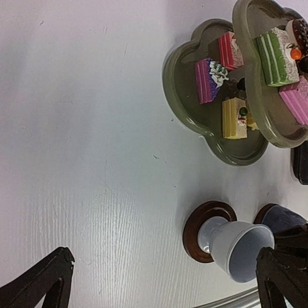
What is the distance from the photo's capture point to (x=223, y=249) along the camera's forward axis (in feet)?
0.842

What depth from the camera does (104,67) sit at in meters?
0.286

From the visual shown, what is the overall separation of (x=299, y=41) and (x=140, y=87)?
241 millimetres

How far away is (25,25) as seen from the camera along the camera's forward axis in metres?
0.238

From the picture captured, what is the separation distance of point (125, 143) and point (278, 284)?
254 mm

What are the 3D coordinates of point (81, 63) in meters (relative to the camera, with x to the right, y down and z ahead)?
(-0.100, -0.124, 0.273)

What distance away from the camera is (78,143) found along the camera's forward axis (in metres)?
0.271

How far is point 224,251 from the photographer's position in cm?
25.3

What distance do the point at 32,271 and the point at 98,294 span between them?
26.2cm

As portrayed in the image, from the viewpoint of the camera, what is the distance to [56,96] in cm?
26.0

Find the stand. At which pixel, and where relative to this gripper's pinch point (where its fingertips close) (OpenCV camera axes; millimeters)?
[182, 96], offset (38, -139, 232)

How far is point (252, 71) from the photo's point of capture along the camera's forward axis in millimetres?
210

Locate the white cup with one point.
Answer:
(239, 247)

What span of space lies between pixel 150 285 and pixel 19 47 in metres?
0.400

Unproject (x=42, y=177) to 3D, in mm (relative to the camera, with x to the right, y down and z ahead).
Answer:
(-141, 30, 252)

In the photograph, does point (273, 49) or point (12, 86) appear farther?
point (12, 86)

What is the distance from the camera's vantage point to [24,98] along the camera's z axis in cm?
24.4

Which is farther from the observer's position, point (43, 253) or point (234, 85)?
point (234, 85)

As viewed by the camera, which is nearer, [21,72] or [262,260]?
[262,260]
